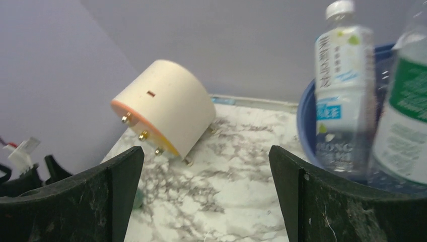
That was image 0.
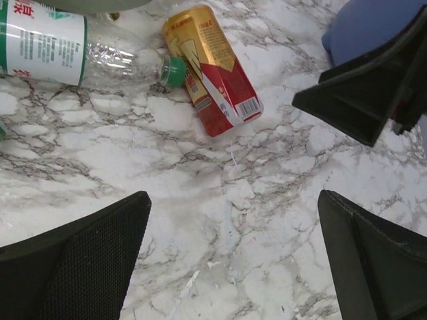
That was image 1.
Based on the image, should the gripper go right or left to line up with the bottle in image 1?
left
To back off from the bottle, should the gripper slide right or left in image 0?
left
